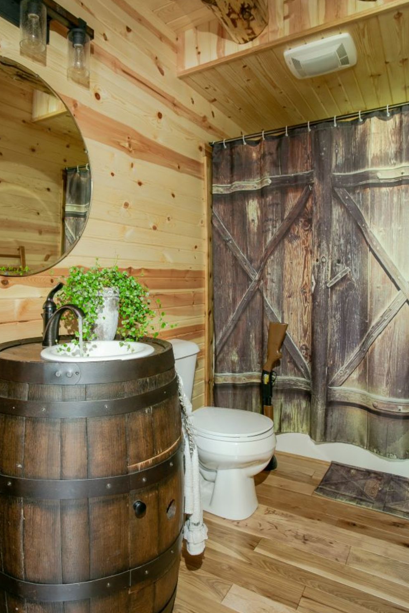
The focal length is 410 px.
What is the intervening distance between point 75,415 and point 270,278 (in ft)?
5.79

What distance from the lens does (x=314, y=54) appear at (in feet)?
6.61

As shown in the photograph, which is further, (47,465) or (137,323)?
(137,323)

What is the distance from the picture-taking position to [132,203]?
1989 mm

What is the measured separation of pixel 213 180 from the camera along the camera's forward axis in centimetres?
270

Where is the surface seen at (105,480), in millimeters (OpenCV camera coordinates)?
(-242, 425, 979)

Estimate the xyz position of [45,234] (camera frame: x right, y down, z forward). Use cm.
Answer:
(-60, -27, 154)

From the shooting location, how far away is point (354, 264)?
2.31 metres

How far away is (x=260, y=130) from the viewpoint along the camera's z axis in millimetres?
3096

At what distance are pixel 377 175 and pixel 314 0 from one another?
867 mm

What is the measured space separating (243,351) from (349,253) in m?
0.85

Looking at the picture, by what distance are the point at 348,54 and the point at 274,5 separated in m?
0.42

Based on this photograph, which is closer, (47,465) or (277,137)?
(47,465)

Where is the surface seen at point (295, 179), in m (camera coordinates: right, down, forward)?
(0.53, -0.74, 2.45)

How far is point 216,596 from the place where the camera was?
55.4 inches

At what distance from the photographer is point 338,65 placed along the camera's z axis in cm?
209

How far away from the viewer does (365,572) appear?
1551 mm

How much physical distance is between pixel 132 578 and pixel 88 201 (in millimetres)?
1369

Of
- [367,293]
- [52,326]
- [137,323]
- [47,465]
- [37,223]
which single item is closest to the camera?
[47,465]

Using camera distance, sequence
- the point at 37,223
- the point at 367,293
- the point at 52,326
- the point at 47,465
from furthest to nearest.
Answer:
the point at 367,293
the point at 37,223
the point at 52,326
the point at 47,465

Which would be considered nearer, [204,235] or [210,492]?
[210,492]

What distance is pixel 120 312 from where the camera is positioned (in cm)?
163

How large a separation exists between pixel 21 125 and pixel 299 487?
2.12 metres
